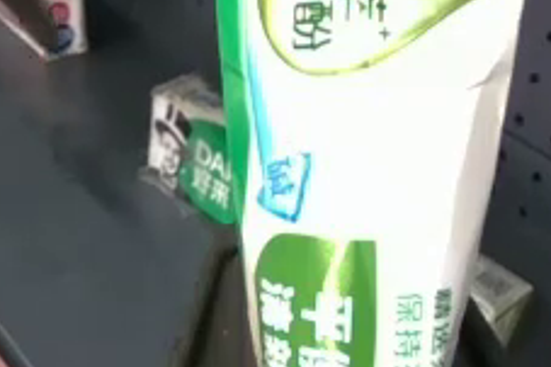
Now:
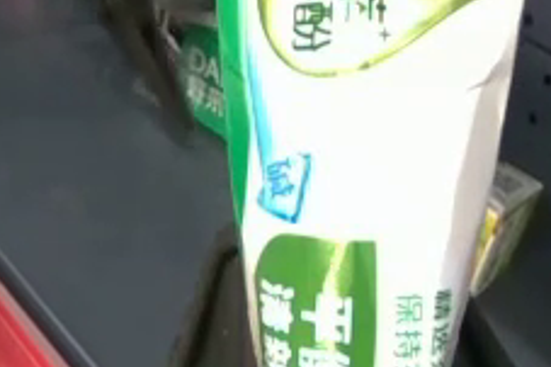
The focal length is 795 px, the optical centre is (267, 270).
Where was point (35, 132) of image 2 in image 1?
[44, 217]
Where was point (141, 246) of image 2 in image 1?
[146, 335]
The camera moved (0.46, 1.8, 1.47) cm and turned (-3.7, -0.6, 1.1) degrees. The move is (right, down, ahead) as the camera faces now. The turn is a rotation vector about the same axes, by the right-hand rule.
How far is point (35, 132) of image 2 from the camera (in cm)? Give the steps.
In image 1: (44, 217)
Lens distortion: small
Corrected for the turn = (44, 217) rotated by (3.7, 0.6, -1.1) degrees = (50, 170)
Shift in y = 170 - 132 = 38 px
Pixels from centre = 170 - 270 = -100 px
Depth = (focal length * move down - pixels from centre * move ahead) / shift = (795 * 1.8 - (-100) * 1.47) / 38 = (1431 - (-147)) / 38 = 1578 / 38 = 41.5 cm
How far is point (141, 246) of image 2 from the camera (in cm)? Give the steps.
In image 1: (146, 335)
Lens distortion: small
Corrected for the turn = (146, 335) rotated by (3.7, 0.6, -1.1) degrees = (156, 286)
Shift in y = 286 - 246 = 40 px
Pixels from centre = 286 - 270 = 16 px
Depth = (focal length * move down - pixels from centre * move ahead) / shift = (795 * 1.8 - 16 * 1.47) / 40 = (1431 - 23.52) / 40 = 1407.48 / 40 = 35.2 cm
